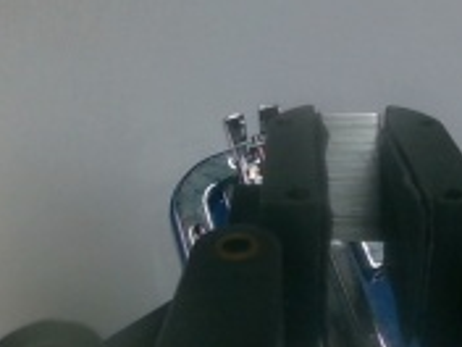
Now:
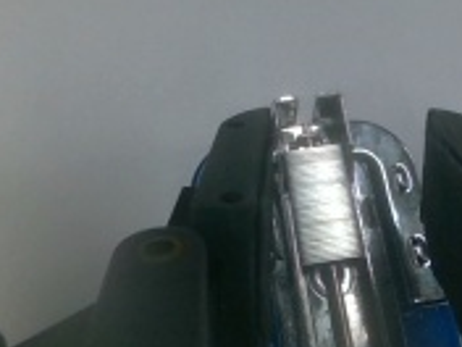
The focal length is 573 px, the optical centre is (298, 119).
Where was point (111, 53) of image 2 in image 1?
[83, 113]
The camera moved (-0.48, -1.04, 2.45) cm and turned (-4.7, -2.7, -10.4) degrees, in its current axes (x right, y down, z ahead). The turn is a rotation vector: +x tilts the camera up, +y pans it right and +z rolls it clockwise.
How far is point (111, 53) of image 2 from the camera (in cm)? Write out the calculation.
Match in image 1: (83, 113)
Lens distortion: small
Without the rotation = (83, 113) rotated by (4.7, 2.7, 10.4) degrees = (121, 31)
Shift in y = 31 - 53 = -22 px
Pixels from centre = 31 - 119 = -88 px
Depth = (focal length * move down - pixels from centre * move ahead) / shift = (573 * (-1.04) - (-88) * 2.45) / (-22) = (-595.92 - (-215.6)) / (-22) = -380.32 / (-22) = 17.3 cm
